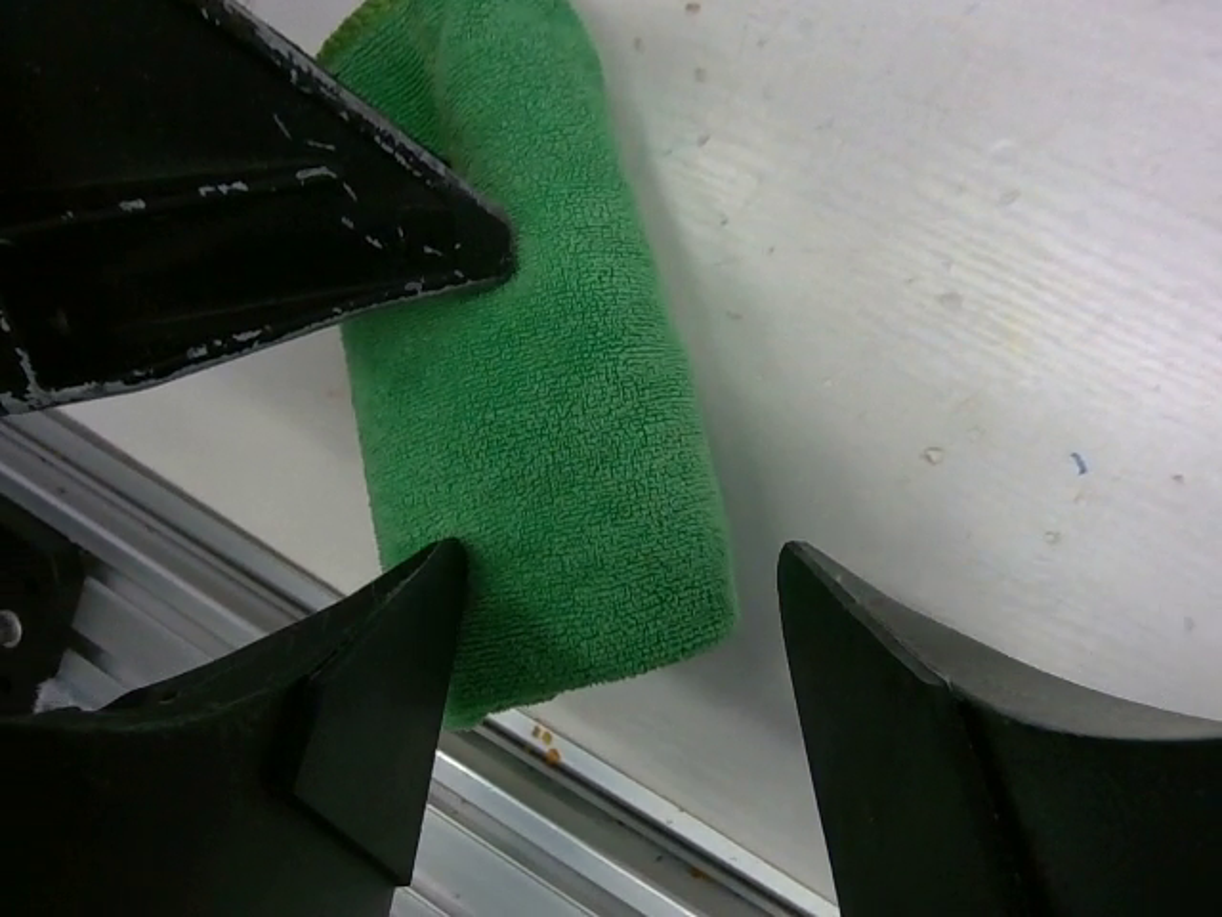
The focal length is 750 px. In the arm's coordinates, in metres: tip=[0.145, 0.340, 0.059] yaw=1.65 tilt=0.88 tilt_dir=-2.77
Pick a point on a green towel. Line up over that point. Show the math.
Green towel: at (527, 419)
Going straight down, the gripper lands at: (619, 560)
Gap right in the picture ≈ -0.015 m
Gap up in the picture ≈ 0.027 m
Picture right, in the arm's axes = (cos(yaw), sin(yaw)) = (cos(1.65), sin(1.65)) = (-0.079, 0.997)
Picture up, in the arm's axes = (-sin(yaw), cos(yaw)) = (-0.997, -0.079)
Move = gap right · picture right + gap up · picture up = -0.015 · (-0.079, 0.997) + 0.027 · (-0.997, -0.079) = (-0.026, -0.017) m
Target = tip + move = (0.145, 0.340) + (-0.026, -0.017) = (0.119, 0.323) m
Length of the move = √((-0.026)² + (-0.017)²) = 0.031 m
Lined up to begin with (within 0.02 m)? 0.031 ≥ 0.02, so no
